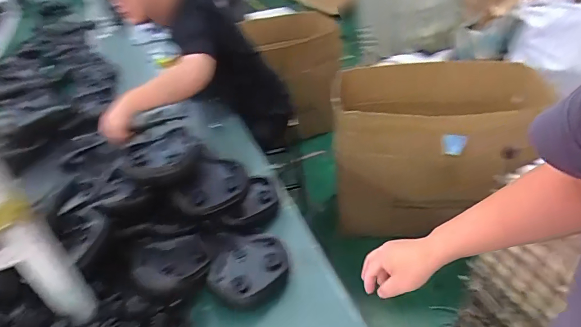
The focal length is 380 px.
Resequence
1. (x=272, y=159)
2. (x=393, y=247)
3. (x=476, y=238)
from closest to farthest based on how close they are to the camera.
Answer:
(x=476, y=238) < (x=393, y=247) < (x=272, y=159)

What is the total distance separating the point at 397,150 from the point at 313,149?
1.04 metres

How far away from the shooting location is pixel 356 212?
5.681 ft

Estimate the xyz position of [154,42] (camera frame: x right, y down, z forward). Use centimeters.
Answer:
(-80.5, -71.3, 227.0)

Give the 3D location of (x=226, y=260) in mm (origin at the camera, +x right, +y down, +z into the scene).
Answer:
(-146, 222, 876)

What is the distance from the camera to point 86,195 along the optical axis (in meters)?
1.08

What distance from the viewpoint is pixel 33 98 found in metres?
1.51

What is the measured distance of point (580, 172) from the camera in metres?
0.32

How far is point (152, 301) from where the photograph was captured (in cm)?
80.9

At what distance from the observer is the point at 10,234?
24.46 inches

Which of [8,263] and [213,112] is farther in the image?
[213,112]

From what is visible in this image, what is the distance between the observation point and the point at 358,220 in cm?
176.3

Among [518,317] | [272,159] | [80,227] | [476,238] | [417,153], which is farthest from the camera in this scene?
[272,159]

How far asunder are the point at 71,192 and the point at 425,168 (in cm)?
128.7

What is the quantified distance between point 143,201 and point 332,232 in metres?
1.30

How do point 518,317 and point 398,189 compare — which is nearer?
point 518,317

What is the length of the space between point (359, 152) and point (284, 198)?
1.941 feet

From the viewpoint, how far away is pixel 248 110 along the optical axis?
1.67 meters

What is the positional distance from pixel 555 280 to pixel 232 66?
3.933ft

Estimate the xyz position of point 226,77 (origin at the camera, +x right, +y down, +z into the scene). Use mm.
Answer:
(-247, -335, 1488)

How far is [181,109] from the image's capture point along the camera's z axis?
1505 millimetres

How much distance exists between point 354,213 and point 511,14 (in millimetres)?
1181

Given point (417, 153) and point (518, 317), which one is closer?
point (518, 317)
